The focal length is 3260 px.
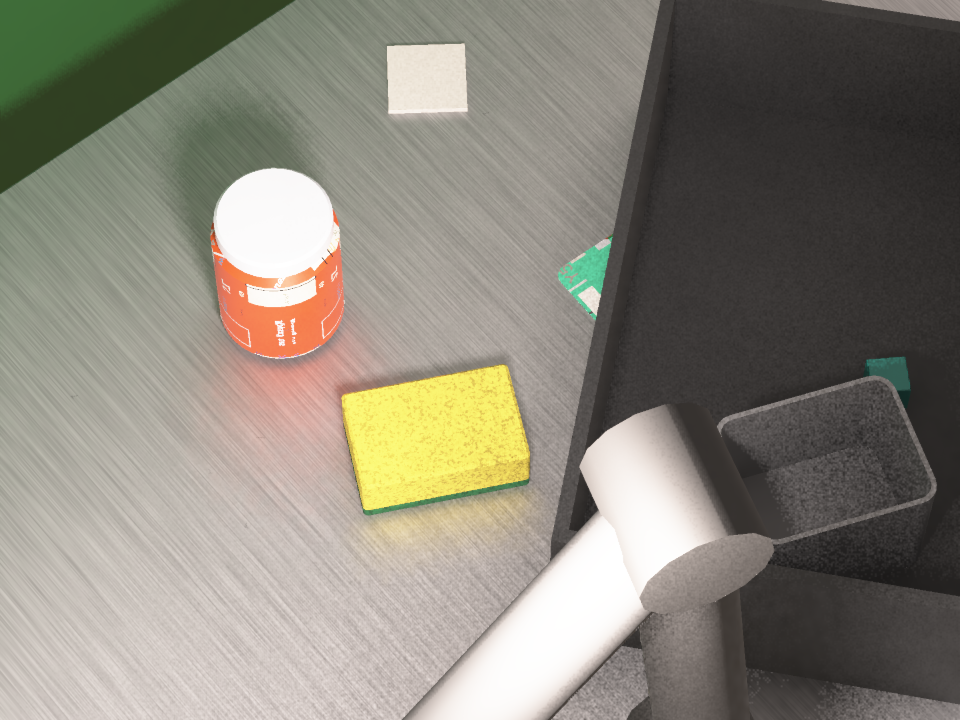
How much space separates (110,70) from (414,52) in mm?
268

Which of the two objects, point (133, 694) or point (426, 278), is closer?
point (133, 694)

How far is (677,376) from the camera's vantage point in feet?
6.61

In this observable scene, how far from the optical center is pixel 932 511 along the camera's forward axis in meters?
1.97

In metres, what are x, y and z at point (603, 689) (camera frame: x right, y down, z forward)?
(0.072, 0.193, 1.912)

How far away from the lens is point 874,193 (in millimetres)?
2083

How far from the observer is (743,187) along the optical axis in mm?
2085

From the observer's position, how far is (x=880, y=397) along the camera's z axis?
1.93m

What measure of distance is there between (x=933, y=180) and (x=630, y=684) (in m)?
0.41

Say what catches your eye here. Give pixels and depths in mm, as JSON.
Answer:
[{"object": "jar", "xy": [277, 263], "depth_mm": 1931}, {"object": "bin", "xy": [836, 478], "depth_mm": 1976}]

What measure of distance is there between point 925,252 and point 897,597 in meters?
0.33

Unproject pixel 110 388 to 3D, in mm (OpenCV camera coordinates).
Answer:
(-228, 18, 2014)

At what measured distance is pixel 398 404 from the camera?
6.450ft

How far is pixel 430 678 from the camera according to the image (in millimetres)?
1915

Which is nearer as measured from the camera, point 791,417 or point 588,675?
point 588,675

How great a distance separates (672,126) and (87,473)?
44.3 cm

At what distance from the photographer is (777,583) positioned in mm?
1819

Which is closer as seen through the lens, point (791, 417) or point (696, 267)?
point (791, 417)
